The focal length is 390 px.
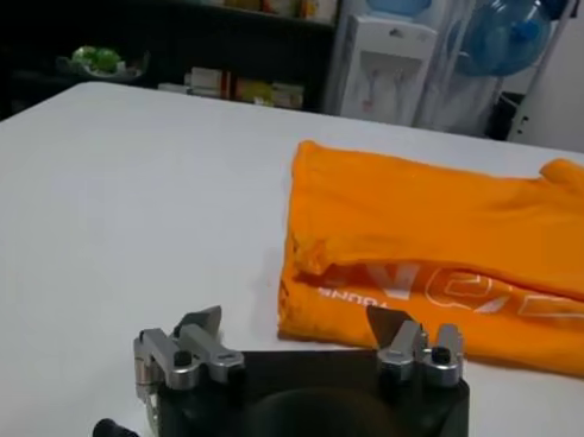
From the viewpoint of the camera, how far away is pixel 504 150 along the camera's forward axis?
0.606 m

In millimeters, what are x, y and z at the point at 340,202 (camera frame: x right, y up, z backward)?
(47, 15, -383)

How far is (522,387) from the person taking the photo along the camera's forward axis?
0.227 meters

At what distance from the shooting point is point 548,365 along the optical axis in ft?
0.795

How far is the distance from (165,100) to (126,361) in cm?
46.8

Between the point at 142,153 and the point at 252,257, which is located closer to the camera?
the point at 252,257

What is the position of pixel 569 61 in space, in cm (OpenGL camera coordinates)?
(123.3, 70.1, -179.0)

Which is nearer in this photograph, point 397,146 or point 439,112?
point 397,146

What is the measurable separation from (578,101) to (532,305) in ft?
6.802

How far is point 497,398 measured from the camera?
0.718 ft

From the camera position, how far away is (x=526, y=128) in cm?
194.4

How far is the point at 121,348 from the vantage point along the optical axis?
0.209m

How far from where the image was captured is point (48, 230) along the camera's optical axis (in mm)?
284

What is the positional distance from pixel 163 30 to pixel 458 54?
4.132 feet

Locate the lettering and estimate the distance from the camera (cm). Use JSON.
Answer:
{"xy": [450, 291], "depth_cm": 28.3}

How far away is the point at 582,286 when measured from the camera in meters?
0.316

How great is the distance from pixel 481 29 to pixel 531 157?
1074 mm
